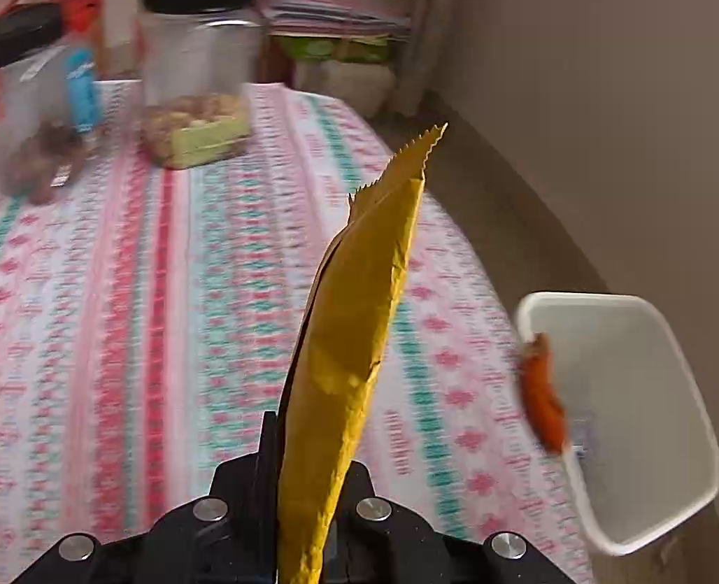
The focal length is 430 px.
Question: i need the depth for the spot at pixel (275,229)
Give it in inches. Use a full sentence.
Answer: From the look of it, the spot at pixel (275,229) is 12.9in from the camera.

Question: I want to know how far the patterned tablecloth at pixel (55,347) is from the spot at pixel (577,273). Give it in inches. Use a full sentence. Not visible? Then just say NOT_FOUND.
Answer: The distance separating the patterned tablecloth at pixel (55,347) and the spot at pixel (577,273) is roughly 32.1in.

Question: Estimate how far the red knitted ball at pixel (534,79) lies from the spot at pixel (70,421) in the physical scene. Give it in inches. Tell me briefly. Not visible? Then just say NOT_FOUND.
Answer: NOT_FOUND

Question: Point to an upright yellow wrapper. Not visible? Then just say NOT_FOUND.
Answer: (349,347)

